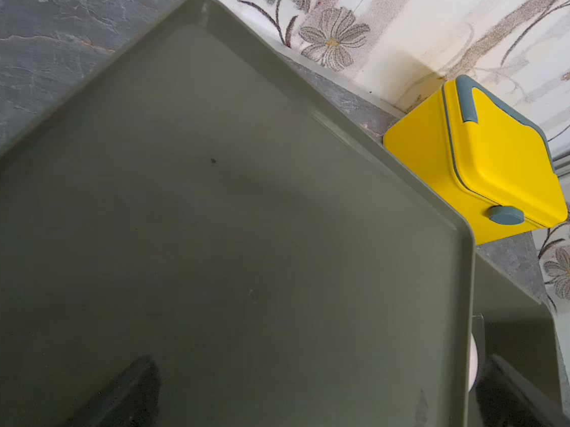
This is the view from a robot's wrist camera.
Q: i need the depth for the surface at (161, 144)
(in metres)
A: Somewhere near 0.130 metres.
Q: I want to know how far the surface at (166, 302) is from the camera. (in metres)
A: 0.115 metres.
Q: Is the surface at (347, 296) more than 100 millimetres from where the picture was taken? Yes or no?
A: yes
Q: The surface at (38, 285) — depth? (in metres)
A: Roughly 0.100 metres from the viewpoint.
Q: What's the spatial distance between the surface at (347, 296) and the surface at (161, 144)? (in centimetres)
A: approx 9.6 centimetres
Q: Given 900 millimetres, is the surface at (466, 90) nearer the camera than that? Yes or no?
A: yes
